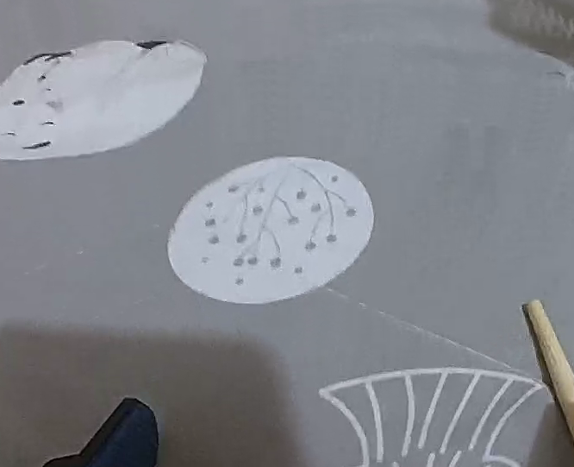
Q: Which of the spot at 189,352 and the spot at 450,424 is the camera farther from?
A: The spot at 189,352.
Q: I need the actual distance from the spot at 98,331 to the spot at 90,341, not the on-screen one. Answer in centimetres.
A: 0.4 centimeters.
Q: What's the depth to the spot at 201,382? Answer in centimetres.
A: 12.9 centimeters.
